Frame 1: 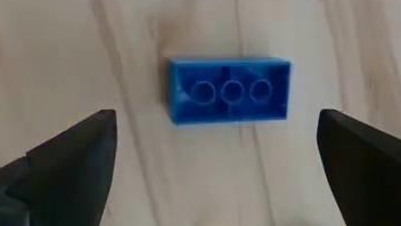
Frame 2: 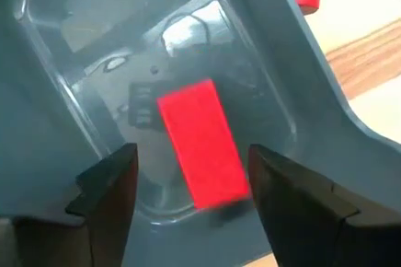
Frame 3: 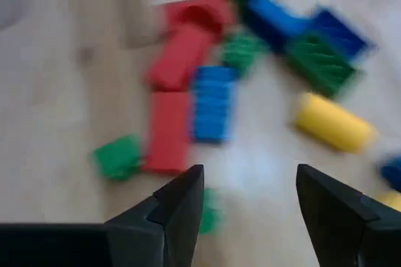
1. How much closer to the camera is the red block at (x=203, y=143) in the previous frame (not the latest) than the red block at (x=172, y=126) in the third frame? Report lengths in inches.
1.2 in.
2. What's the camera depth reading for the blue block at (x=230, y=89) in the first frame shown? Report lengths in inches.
7.7 in.
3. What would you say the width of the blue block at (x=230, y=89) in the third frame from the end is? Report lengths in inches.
1.3 in.
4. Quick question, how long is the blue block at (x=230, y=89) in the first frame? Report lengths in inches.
2.6 in.
